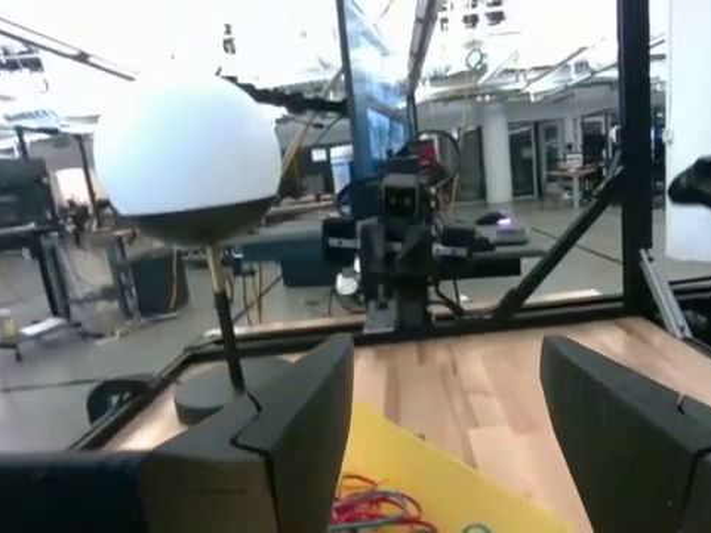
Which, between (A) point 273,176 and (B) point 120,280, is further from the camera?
(B) point 120,280

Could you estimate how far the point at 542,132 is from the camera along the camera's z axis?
3.491 meters

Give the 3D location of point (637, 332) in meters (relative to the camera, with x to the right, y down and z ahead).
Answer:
(0.317, 0.074, 0.506)

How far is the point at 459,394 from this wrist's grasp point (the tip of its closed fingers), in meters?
0.354

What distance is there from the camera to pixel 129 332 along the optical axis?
3.195 m

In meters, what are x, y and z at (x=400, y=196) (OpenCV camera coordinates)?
(0.053, -0.080, 0.547)

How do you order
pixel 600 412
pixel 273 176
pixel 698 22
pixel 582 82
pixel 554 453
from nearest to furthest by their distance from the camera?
pixel 600 412
pixel 554 453
pixel 273 176
pixel 698 22
pixel 582 82

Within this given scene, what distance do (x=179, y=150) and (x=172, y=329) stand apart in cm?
282.7

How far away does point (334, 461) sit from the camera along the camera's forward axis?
0.089m

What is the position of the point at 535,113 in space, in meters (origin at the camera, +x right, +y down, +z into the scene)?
(1.343, -1.144, 3.458)

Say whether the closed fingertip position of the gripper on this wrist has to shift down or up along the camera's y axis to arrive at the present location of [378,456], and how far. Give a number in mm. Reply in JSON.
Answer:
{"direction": "down", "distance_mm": 125}

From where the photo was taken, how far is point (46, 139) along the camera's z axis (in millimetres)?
3577

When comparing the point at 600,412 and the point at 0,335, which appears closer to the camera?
the point at 600,412

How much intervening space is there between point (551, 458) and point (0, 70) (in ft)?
14.137

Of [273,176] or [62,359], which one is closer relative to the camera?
[273,176]

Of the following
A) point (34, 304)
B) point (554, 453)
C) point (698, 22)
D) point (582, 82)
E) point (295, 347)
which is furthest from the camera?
point (34, 304)

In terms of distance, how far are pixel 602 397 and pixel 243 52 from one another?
12.500 ft

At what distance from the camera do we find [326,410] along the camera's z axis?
83mm

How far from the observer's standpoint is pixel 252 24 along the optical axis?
11.199 ft

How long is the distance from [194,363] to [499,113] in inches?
132.68

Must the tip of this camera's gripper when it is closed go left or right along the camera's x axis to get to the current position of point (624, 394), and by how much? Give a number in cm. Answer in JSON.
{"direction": "right", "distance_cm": 2.1}

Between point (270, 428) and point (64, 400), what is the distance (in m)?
2.794

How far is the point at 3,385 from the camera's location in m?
2.670

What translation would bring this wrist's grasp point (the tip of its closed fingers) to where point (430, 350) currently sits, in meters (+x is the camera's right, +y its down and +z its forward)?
(0.063, 0.074, 0.425)

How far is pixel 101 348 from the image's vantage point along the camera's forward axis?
2.986 metres

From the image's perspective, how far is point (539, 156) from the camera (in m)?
3.525

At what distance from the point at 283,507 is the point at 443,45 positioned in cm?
400.3
